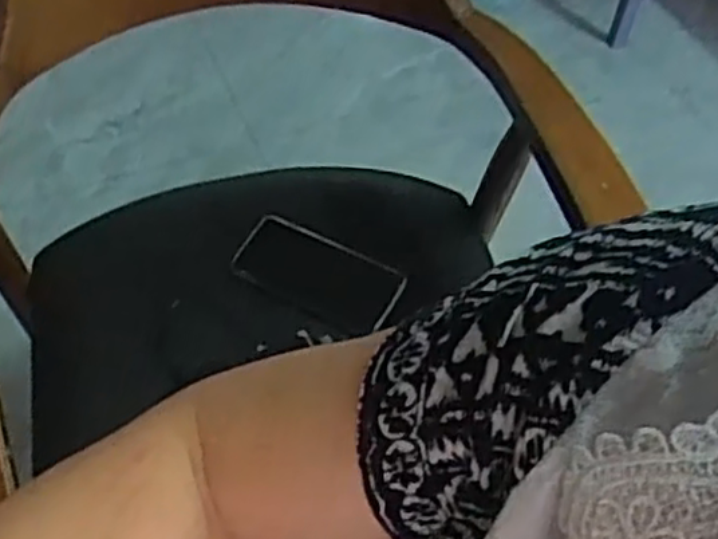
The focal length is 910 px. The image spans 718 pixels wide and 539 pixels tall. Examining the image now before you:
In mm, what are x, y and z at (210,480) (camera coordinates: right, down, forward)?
(-57, 82, 352)

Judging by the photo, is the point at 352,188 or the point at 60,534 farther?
the point at 352,188

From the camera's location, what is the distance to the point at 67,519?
333 mm

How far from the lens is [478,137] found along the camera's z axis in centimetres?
170.4

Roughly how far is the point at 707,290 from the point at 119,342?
0.70 meters

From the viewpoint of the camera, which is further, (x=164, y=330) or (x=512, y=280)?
(x=164, y=330)

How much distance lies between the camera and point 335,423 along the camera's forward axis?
34.7 centimetres

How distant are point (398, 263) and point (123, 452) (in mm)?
633

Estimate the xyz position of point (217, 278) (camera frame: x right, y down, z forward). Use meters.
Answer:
(-0.143, 0.009, 0.920)

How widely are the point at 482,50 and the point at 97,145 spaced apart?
1.14 m

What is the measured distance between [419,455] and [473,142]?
1.45 metres

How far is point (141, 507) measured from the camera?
1.123 ft

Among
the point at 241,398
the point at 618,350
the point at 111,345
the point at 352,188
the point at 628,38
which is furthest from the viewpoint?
the point at 628,38

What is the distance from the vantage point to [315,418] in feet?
1.15

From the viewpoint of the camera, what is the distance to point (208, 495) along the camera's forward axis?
0.35 meters

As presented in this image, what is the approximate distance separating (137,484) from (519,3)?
2.18 m

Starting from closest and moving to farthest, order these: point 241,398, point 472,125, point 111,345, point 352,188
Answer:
point 241,398
point 111,345
point 352,188
point 472,125

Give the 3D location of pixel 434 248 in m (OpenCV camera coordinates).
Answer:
(0.081, -0.022, 0.981)

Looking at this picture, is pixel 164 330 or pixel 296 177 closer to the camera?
pixel 164 330

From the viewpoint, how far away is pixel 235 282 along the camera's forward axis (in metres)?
0.93

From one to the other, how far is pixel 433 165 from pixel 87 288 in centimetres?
100.5

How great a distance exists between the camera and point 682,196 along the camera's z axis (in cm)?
201.4

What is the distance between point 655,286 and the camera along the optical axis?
26.0 cm
